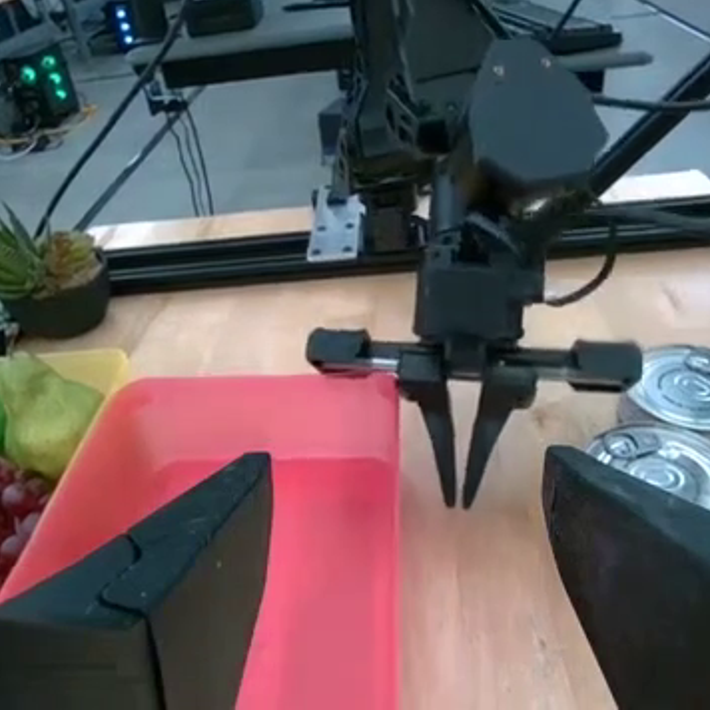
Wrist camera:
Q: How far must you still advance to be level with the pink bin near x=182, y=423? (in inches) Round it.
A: 12 in from the fingertips.
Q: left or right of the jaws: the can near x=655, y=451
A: For the can near x=655, y=451, it's right.
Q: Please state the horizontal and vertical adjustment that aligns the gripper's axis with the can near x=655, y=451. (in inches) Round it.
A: You'd move 6 in right and 5 in down.
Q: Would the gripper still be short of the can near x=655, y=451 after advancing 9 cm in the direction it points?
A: Yes.
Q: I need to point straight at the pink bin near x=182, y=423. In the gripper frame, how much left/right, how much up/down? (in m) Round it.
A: Go 0.12 m left and 0.14 m down.
